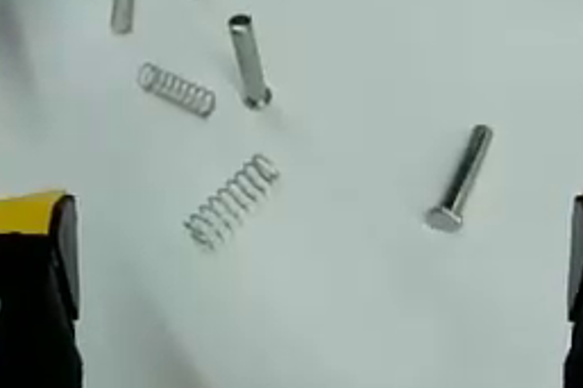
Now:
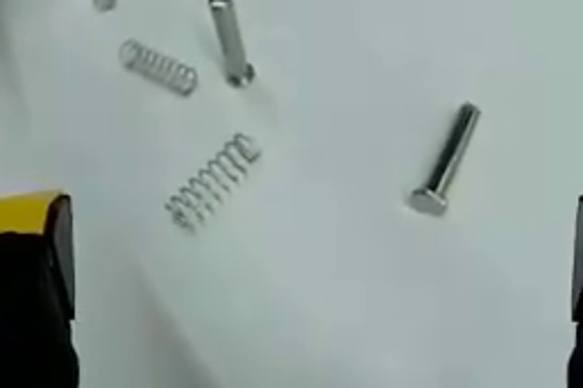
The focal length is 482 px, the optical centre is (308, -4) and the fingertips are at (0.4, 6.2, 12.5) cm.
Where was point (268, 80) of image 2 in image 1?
[285, 103]
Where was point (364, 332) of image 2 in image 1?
[378, 347]
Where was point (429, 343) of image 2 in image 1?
[442, 358]
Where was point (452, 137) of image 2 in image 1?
[466, 156]
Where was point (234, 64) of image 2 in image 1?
[253, 87]
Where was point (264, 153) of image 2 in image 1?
[282, 173]
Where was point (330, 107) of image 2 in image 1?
[346, 129]
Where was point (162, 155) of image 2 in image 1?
[179, 175]
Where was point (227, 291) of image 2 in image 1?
[245, 307]
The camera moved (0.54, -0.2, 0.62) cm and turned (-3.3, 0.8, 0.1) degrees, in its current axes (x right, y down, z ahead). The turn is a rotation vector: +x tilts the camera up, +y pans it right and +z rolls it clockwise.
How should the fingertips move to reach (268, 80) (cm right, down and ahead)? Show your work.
Same point in image 1: (285, 103)
Lens distortion: small
Corrected for the turn = (285, 103) rotated by (3.3, -0.8, -0.1) degrees = (279, 74)
Parallax in x = 279 - 268 = 11 px
Pixels from centre = 279 - 308 = -29 px
Depth = (focal length * move right - pixels from centre * move ahead) / parallax = (482 * 0.54 - (-29) * 0.62) / 11 = (260.28 - (-17.98)) / 11 = 278.26 / 11 = 25.3 cm
Right of the camera = (x - centre x) * depth / focal length = (268 - 308) * 25.3 / 482 = -2.1 cm
Down from the camera = (y - centre y) * depth / focal length = (80 - (-4)) * 25.3 / 482 = 4.4 cm
Offset = (right, down, depth) - fingertips = (-2.1, 4.4, 25.3) - (0.4, 6.2, 12.5) = (-2.5, -1.8, 12.8) cm
Between the fingers? no
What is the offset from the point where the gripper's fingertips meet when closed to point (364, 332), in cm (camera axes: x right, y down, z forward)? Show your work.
Same point in image 1: (378, 347)
Lens distortion: too large to triangulate
Depth by eye ~ 15.3 cm
Right of the camera ~ 2.2 cm
Down from the camera ~ 13.1 cm
Offset = (right, down, depth) - fingertips = (2.2, 13.1, 15.3) - (0.4, 6.2, 12.5) = (1.8, 6.9, 2.8) cm
Between the fingers? no
